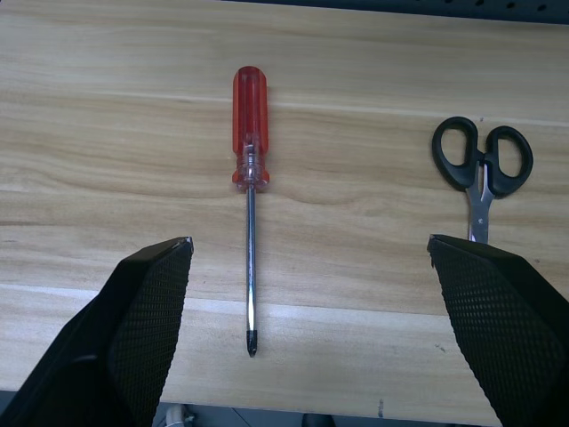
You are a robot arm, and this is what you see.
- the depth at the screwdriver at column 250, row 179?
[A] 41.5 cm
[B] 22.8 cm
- [B] 22.8 cm
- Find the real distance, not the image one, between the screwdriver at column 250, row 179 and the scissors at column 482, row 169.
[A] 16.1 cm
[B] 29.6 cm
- [A] 16.1 cm
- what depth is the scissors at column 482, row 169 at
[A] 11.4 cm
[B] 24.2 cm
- [B] 24.2 cm
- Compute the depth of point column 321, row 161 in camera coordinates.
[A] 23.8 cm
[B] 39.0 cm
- [A] 23.8 cm
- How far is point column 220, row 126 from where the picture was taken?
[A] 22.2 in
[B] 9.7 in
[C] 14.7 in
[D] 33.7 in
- [B] 9.7 in
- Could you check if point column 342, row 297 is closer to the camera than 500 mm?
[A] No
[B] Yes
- [B] Yes
